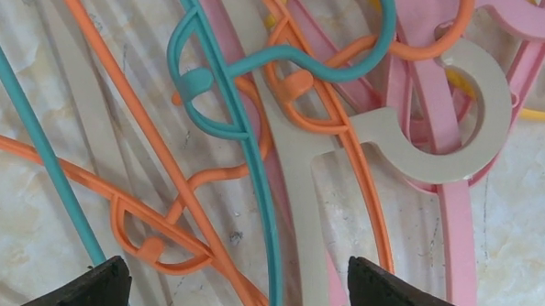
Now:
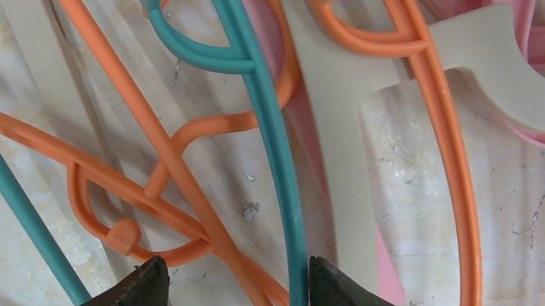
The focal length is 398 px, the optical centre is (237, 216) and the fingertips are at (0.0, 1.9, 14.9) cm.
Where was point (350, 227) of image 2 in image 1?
[309, 249]
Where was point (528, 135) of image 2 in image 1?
[417, 185]
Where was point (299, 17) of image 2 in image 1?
[272, 109]
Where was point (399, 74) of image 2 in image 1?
[334, 145]
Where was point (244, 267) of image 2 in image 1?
[236, 273]
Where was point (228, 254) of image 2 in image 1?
[227, 266]
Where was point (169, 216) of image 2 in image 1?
[183, 237]
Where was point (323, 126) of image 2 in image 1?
[289, 176]
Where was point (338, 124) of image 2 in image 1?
[298, 175]
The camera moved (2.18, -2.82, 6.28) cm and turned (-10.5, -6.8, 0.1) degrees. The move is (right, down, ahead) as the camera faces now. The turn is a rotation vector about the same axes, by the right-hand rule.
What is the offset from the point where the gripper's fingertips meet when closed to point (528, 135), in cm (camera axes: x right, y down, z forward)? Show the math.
Same point in image 1: (417, 185)
Lens distortion: small
With the camera's turn undone = (417, 185) rotated by (10.5, 6.8, -0.1) degrees = (485, 105)
Parallax in x = 485 - 528 = -43 px
Pixels from centre = 485 - 237 = 248 px
Depth = (focal length · move right - pixels from centre · move ahead) / parallax = (398 · 2.18 - 248 · 6.28) / (-43) = (867.64 - 1557.44) / (-43) = -689.8 / (-43) = 16.0 cm
Right of the camera = (x - centre x) · depth / focal length = (528 - 237) · 16.0 / 398 = 11.7 cm
Down from the camera = (y - centre y) · depth / focal length = (135 - 216) · 16.0 / 398 = -3.3 cm
Offset = (right, down, depth) - fingertips = (11.7, -3.3, 16.0) - (0.0, 1.9, 14.9) = (11.7, -5.2, 1.1) cm
Between the fingers? no
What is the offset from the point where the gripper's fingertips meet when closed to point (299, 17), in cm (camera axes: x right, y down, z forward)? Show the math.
Same point in image 1: (272, 109)
Lens distortion: small
With the camera's turn undone = (272, 109) rotated by (10.5, 6.8, -0.1) degrees = (324, 23)
Parallax in x = 324 - 299 = 25 px
Pixels from centre = 324 - 237 = 87 px
Depth = (focal length · move right - pixels from centre · move ahead) / parallax = (398 · 2.18 - 87 · 6.28) / 25 = (867.64 - 546.36) / 25 = 321.28 / 25 = 12.9 cm
Right of the camera = (x - centre x) · depth / focal length = (299 - 237) · 12.9 / 398 = 2.0 cm
Down from the camera = (y - centre y) · depth / focal length = (17 - 216) · 12.9 / 398 = -6.5 cm
Offset = (right, down, depth) - fingertips = (2.0, -6.5, 12.9) - (0.0, 1.9, 14.9) = (2.0, -8.4, -2.0) cm
Between the fingers? no
